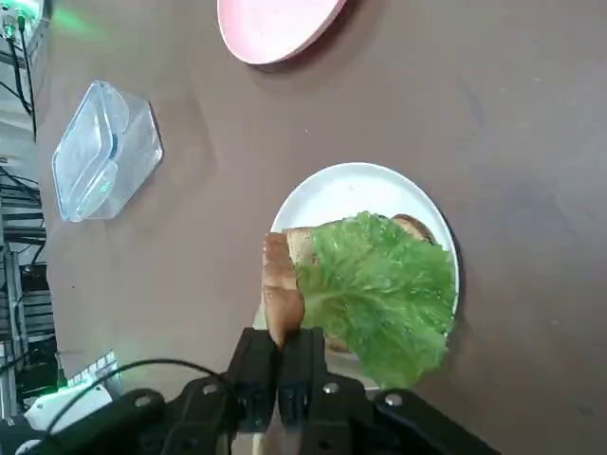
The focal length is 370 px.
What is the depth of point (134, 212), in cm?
58.4
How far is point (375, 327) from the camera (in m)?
0.260
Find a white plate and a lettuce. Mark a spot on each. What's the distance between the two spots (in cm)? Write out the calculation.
White plate: pixel (356, 186), depth ≈ 31.8 cm
Lettuce: pixel (384, 295), depth ≈ 25.8 cm
Gap in the image plane ≈ 8.5 cm
Depth gap = 31.8 − 25.8 = 6.0 cm
Straight-line distance = √(gap in the image plane² + depth gap²) = √(8.5² + 6.0²) = 10.4 cm
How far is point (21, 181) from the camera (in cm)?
149.0
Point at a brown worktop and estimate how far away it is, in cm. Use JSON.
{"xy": [531, 114], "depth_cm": 24.3}
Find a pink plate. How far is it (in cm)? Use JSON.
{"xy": [277, 27], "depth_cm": 38.8}
